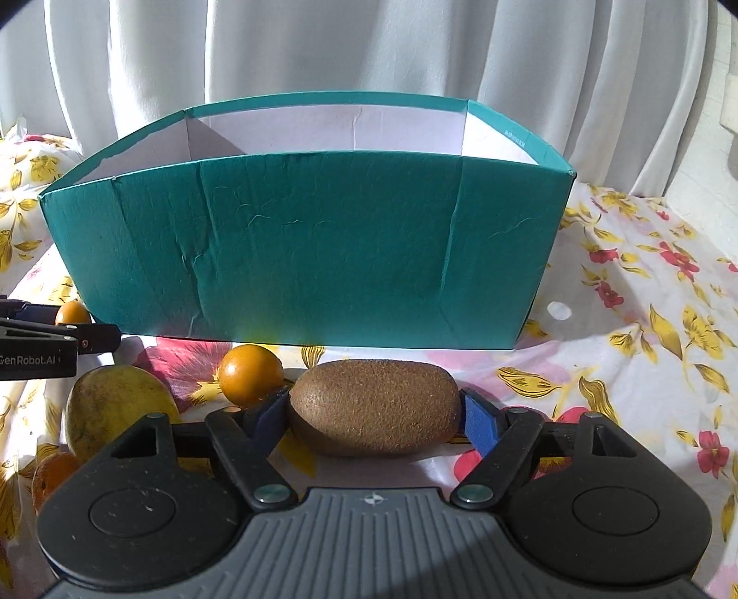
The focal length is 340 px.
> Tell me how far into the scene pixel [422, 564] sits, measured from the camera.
40 mm from the camera.
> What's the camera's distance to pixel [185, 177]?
I'd say 116 mm.
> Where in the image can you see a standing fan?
I don't see a standing fan.
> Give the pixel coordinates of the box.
[303, 257]
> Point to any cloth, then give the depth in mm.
[645, 331], 201 mm
